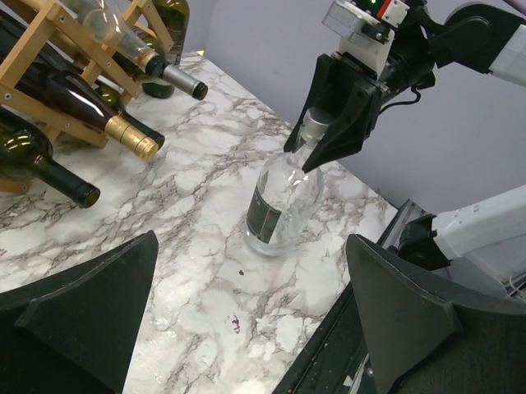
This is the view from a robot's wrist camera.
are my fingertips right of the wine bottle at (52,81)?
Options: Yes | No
Yes
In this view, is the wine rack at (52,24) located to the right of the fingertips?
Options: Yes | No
No
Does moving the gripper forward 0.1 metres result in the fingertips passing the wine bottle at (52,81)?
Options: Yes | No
No
